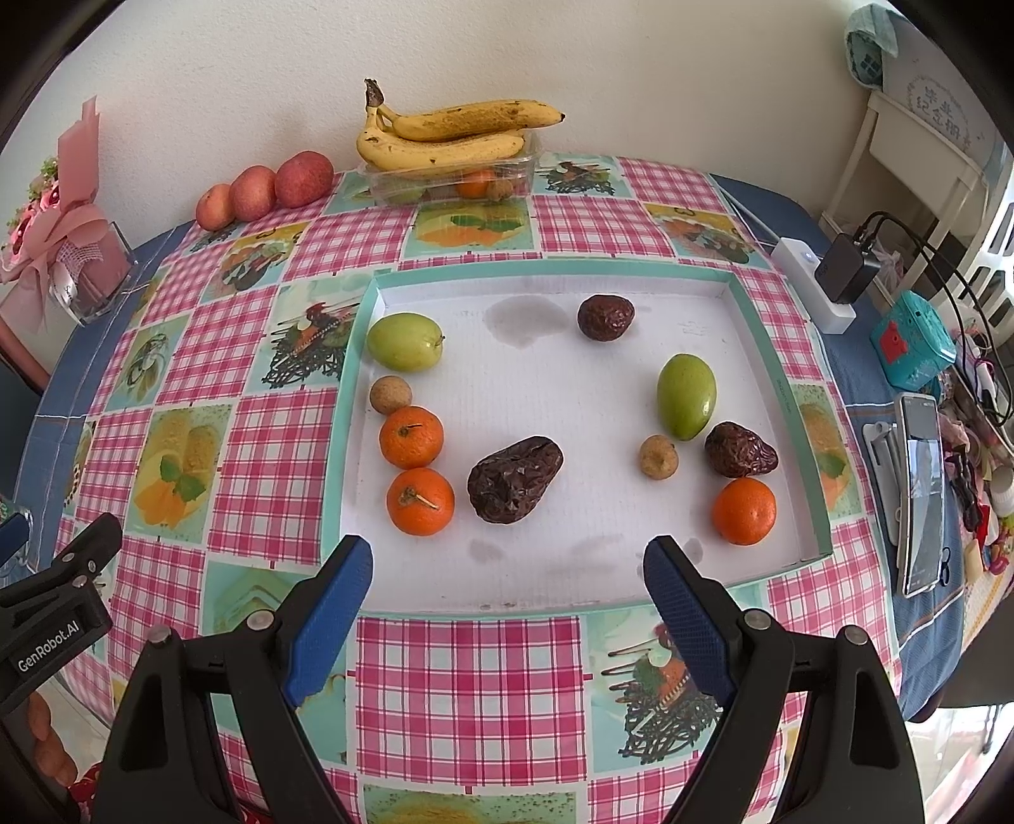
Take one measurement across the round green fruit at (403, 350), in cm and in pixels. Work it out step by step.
Physical size ≈ 3.9 cm
Edge pixels: (400, 372), (409, 312)
Size in the image = √((409 - 400)² + (372 - 312)²) = 61 px
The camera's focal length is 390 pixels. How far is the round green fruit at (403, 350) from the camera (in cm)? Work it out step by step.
Distance = focal length · physical size / size in the image = 390 · 3.9 / 61 = 24.9 cm
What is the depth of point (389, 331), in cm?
23.4
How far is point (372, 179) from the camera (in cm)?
31.1
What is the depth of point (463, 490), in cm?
22.4
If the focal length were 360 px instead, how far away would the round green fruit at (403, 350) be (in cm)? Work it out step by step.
Distance = focal length · physical size / size in the image = 360 · 3.9 / 61 = 23.0 cm
